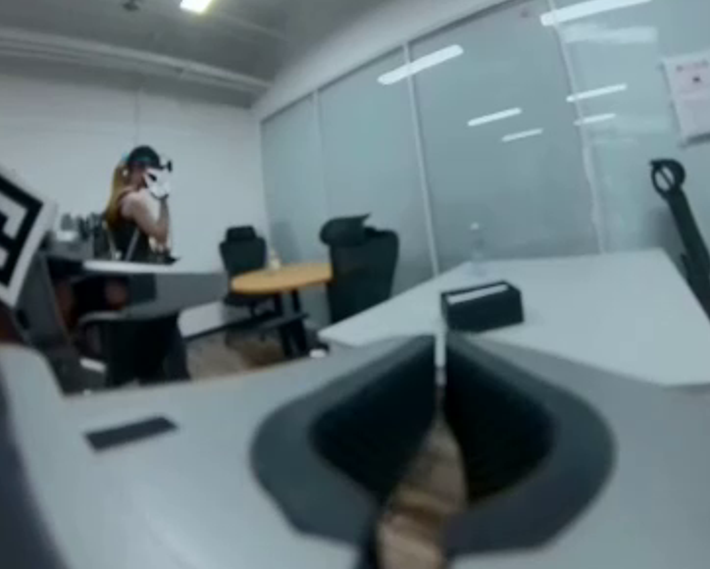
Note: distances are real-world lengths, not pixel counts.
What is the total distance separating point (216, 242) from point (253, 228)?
1.479 ft

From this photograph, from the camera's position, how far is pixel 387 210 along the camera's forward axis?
2225mm

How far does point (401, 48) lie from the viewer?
175.5 centimetres

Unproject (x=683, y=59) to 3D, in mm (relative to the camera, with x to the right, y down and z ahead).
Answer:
(1603, -1017, 573)

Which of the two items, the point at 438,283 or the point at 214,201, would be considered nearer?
the point at 438,283

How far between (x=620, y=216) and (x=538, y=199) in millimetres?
479

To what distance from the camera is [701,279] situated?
64.5 centimetres

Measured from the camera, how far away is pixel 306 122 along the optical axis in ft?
8.873

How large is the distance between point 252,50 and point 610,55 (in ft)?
13.709

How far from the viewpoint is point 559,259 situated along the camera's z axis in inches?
45.14

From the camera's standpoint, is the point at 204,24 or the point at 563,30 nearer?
the point at 563,30

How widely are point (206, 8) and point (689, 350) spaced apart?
3753 millimetres

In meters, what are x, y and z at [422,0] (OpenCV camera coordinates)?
(0.385, -2.102, 1.515)

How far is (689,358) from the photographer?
320 mm

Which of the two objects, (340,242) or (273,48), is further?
(273,48)

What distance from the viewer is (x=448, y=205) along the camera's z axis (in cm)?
184.4

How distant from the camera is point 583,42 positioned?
35.84 inches

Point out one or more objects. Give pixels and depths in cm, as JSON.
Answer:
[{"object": "holder", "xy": [479, 305], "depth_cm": 70.7}]
